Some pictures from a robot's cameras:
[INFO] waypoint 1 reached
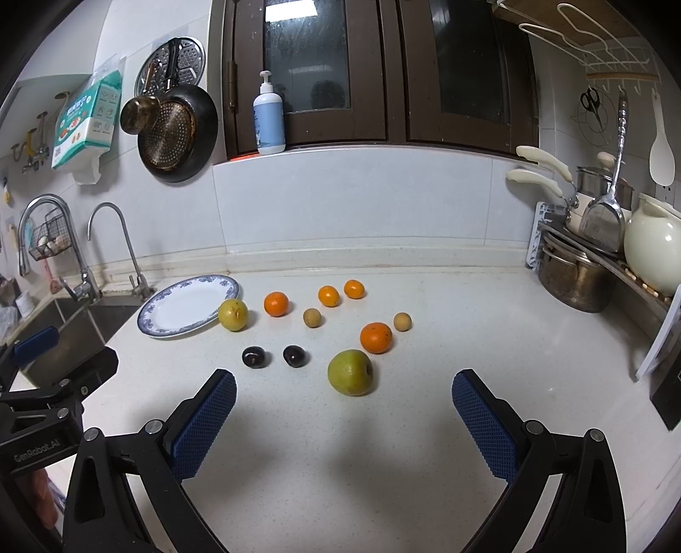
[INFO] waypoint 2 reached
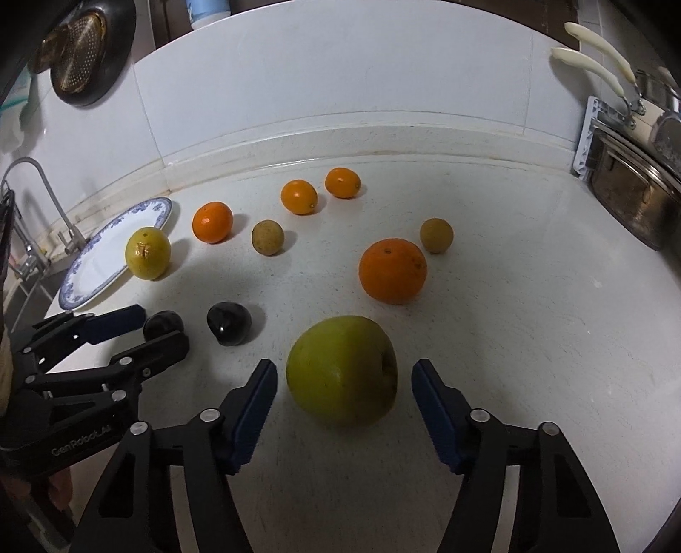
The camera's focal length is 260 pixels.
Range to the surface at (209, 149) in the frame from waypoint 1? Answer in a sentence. The depth is 16.6 inches.
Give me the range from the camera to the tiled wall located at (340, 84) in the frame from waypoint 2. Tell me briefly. Somewhere near 10.2 inches.
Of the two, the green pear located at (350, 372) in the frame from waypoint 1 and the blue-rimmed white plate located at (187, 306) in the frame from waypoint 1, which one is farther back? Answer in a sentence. It's the blue-rimmed white plate.
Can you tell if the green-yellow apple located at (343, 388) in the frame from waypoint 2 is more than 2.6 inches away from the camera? yep
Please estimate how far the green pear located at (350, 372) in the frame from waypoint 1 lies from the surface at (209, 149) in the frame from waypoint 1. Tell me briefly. Somewhere around 19.3 inches.
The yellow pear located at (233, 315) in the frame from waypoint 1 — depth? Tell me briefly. Roughly 13.8 inches from the viewpoint.
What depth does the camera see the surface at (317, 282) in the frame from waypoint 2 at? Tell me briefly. Close to 7.0 inches.
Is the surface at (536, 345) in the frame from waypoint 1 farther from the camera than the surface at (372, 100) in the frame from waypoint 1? nope
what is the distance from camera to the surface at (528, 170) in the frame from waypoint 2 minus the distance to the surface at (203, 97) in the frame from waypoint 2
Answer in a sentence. The surface at (528, 170) in the frame from waypoint 2 is farther by 1.9 inches.
